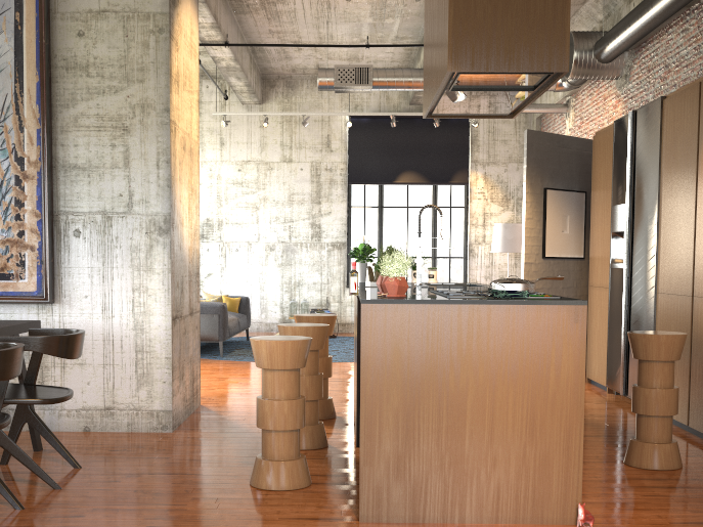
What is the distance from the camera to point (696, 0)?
33.8 ft

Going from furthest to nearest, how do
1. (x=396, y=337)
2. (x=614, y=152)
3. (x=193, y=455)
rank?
(x=614, y=152) > (x=193, y=455) > (x=396, y=337)

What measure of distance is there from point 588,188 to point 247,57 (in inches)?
268

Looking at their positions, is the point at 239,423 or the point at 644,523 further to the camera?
the point at 239,423

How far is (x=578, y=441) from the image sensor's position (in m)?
5.03

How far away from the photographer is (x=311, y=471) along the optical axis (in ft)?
20.5

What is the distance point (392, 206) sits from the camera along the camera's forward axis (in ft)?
62.1

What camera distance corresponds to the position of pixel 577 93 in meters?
15.6

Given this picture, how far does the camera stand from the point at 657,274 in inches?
343

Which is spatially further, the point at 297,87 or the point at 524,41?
the point at 297,87

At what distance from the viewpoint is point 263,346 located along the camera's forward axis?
5.73m

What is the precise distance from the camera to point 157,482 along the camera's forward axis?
19.3ft

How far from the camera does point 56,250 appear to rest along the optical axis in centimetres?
763

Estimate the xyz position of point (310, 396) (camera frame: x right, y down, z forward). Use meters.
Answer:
(-0.32, 1.04, 7.01)

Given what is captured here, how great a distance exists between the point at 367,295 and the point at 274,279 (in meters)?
13.3

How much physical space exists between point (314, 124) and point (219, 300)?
19.5 ft

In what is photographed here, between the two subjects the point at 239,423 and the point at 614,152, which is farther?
the point at 614,152

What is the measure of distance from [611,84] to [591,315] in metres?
4.31

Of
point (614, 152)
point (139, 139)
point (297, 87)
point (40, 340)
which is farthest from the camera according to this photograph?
point (297, 87)

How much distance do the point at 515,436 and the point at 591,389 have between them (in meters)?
5.88

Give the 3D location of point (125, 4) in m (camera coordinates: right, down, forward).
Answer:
(-1.87, -2.13, 7.64)

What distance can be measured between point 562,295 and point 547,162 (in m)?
1.75

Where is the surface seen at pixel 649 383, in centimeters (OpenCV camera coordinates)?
(213, 86, 650)
